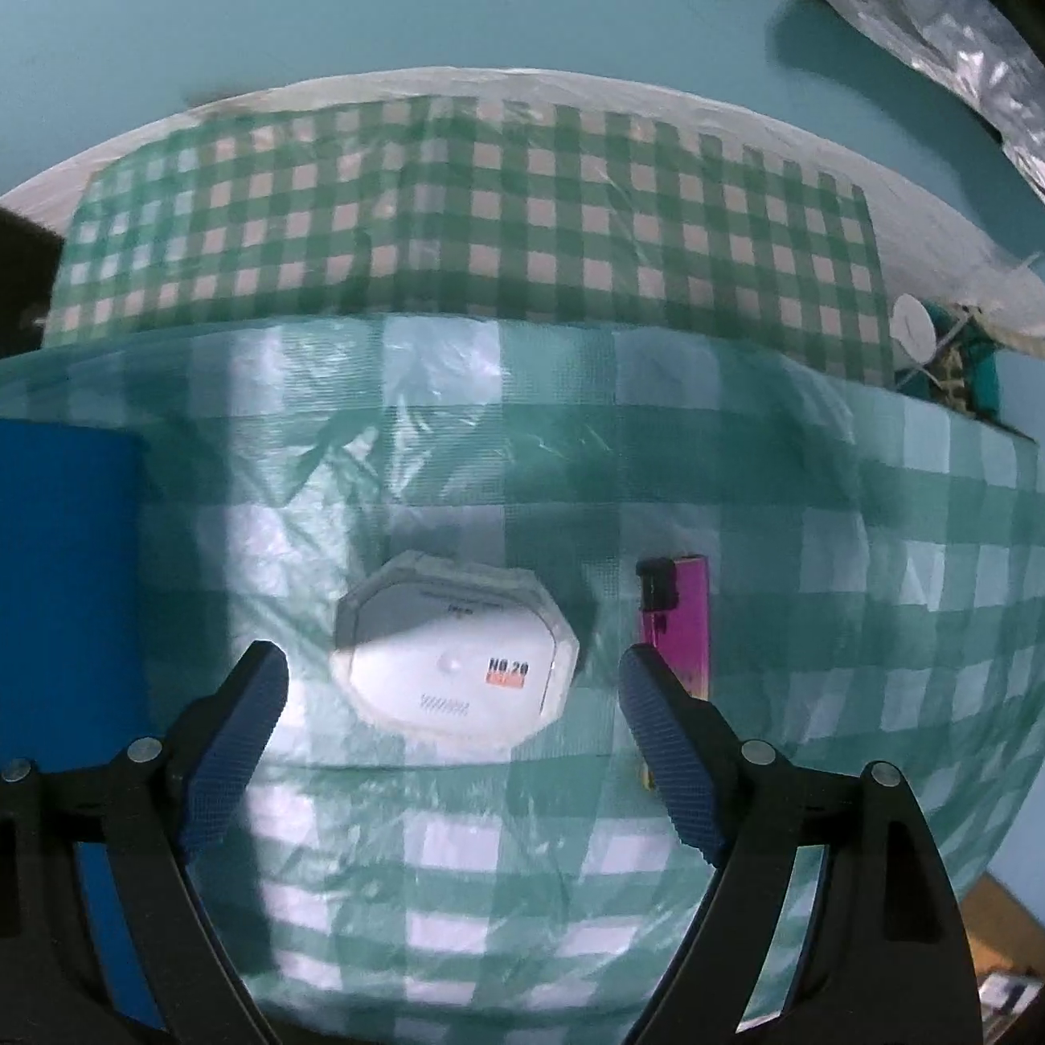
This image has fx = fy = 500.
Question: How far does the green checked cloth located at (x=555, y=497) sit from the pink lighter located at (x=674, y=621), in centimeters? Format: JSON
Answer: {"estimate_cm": 5.2}

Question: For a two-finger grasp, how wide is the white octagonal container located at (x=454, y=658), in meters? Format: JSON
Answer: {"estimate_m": 0.067}

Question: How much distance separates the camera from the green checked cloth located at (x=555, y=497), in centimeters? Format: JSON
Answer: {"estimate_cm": 14.4}

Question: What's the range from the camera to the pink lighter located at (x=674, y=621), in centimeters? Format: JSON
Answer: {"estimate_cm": 13.4}

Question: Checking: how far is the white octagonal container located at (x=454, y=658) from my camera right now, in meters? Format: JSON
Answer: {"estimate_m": 0.130}

